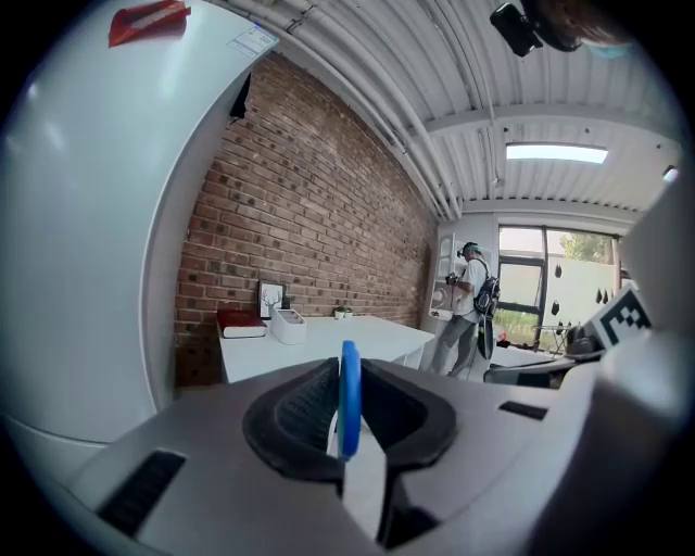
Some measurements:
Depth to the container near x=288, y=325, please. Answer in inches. About 22.5 inches
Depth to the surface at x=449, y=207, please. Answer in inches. About 98.5 inches
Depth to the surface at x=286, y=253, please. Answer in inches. About 35.5 inches
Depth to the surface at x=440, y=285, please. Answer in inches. About 89.5 inches
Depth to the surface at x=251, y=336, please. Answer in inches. About 21.3 inches
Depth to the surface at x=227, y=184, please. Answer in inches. About 24.6 inches
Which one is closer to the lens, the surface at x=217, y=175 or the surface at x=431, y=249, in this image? The surface at x=217, y=175
